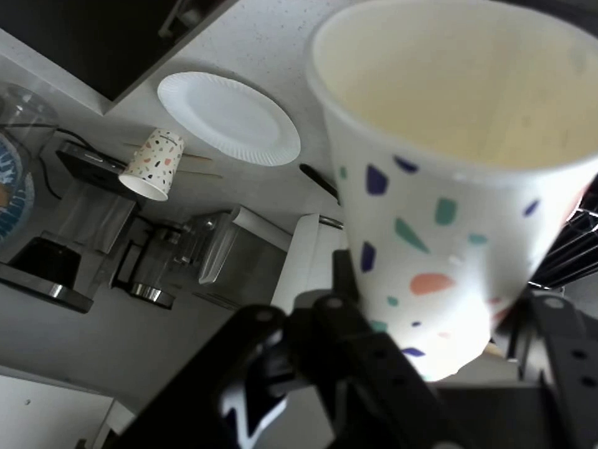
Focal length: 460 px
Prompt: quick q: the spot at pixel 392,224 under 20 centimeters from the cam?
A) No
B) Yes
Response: B

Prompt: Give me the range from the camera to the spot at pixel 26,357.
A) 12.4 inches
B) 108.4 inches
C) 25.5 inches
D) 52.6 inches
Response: D

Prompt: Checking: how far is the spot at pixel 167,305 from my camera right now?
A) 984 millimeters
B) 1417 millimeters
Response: B

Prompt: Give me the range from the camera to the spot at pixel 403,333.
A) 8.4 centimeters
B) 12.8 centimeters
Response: B

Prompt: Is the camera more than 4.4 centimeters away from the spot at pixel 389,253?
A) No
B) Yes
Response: B

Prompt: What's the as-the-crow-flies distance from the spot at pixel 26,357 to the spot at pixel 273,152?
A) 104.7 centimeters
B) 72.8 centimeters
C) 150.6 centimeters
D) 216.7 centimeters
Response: A

